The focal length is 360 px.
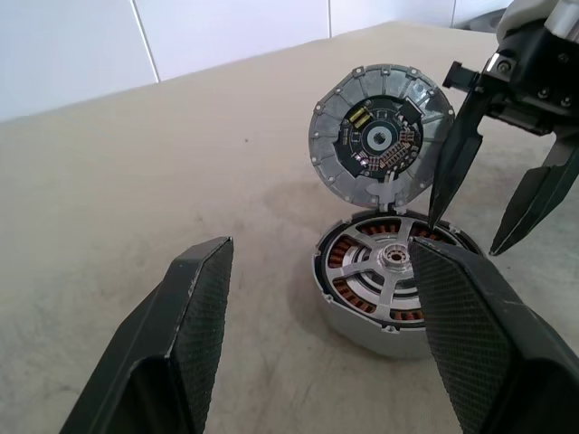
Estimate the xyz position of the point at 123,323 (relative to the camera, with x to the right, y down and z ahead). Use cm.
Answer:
(-3.1, 2.0, 6.6)

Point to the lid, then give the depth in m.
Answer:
[380,136], 0.200 m

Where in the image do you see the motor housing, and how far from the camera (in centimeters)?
(391, 312), 17.0 centimeters

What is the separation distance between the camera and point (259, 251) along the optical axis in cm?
23.5

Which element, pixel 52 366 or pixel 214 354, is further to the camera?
pixel 52 366

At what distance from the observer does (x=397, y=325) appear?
162 mm

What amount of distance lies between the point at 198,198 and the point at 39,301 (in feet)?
0.427

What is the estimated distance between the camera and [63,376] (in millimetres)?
178

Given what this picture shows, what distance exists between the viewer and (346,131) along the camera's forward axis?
0.203m

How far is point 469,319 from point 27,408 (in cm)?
19.9

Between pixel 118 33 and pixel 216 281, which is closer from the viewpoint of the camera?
pixel 216 281

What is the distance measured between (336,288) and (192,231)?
12.5cm

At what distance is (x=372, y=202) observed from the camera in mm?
213

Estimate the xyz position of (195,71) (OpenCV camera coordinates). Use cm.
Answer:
(-16.4, -25.8, 61.6)

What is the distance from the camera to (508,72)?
0.178 meters

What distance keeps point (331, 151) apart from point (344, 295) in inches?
3.35

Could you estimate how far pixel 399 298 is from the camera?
17.4 centimetres

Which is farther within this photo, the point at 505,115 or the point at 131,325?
the point at 505,115

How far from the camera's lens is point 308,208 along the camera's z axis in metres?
0.268
